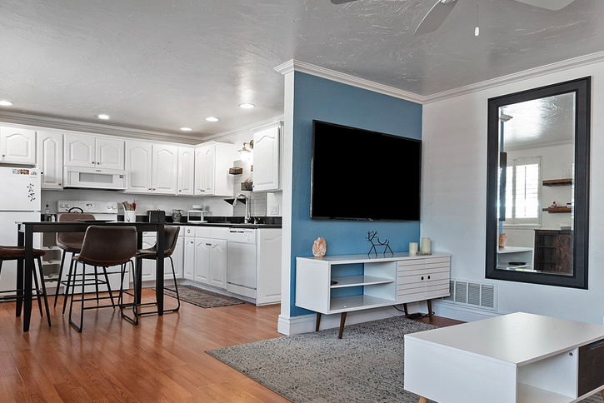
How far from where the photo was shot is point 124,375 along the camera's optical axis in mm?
2622

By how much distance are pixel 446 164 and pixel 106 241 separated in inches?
135

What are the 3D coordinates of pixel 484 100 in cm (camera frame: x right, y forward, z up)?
(177, 456, 98)

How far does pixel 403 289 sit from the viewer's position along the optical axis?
13.6 ft

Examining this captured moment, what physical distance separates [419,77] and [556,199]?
1.63 meters

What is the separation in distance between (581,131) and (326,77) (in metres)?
2.18

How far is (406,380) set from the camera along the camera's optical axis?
2.05m

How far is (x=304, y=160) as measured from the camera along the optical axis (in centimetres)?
406

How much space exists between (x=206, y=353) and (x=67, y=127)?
4.41 meters

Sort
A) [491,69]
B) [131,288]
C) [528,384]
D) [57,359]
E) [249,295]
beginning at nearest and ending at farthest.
[528,384], [57,359], [491,69], [249,295], [131,288]

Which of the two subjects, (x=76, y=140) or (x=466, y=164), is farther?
(x=76, y=140)

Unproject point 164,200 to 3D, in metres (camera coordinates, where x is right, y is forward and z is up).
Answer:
(-2.17, 7.02, 0.02)

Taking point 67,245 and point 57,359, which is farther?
point 67,245

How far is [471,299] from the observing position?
14.9 feet

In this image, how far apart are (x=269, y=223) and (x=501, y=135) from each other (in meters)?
3.02

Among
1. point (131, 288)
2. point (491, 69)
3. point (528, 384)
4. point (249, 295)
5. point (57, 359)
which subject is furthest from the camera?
point (131, 288)

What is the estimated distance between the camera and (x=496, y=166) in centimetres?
440

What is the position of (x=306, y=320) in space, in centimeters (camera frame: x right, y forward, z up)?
(4, 395, -105)

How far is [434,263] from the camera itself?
4.45m

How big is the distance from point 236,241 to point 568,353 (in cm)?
384

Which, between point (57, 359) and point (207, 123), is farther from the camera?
point (207, 123)

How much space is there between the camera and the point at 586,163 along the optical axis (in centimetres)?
384

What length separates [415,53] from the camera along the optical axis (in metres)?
3.78
